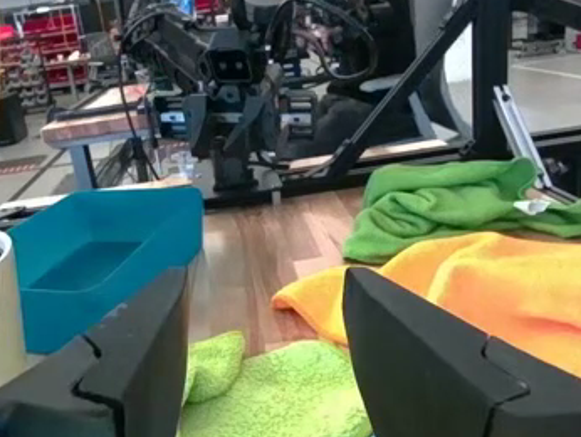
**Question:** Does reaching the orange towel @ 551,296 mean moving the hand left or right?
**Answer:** The answer is right.

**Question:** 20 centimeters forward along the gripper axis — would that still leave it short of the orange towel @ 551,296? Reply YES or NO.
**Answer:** YES

